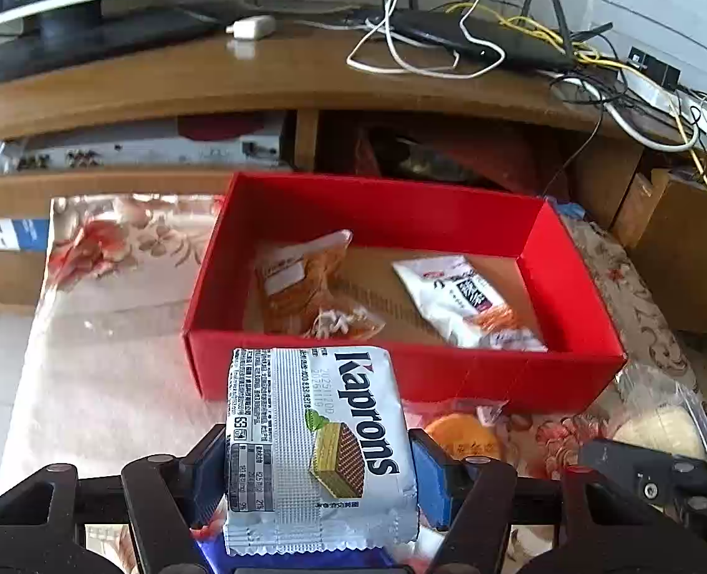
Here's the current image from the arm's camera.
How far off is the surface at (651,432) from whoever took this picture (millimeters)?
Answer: about 140mm
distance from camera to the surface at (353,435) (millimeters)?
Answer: about 131mm
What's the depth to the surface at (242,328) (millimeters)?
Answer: about 335mm
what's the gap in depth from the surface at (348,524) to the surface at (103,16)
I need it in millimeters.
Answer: about 496mm
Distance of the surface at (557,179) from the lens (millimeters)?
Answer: about 610mm
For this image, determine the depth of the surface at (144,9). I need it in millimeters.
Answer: about 624mm
